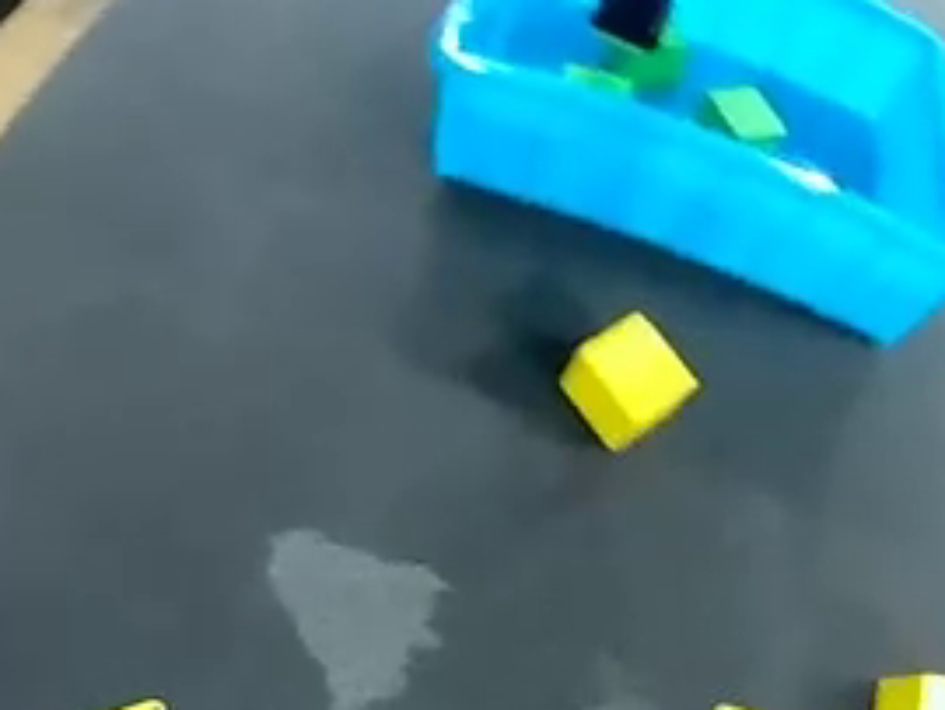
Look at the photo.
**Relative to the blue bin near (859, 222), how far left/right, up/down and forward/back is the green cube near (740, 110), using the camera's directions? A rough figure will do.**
left 0.02 metres, up 0.07 metres, forward 0.05 metres

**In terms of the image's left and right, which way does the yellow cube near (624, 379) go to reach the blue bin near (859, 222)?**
right

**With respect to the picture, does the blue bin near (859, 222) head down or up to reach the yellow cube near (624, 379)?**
down

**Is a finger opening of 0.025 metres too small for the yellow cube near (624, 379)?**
yep

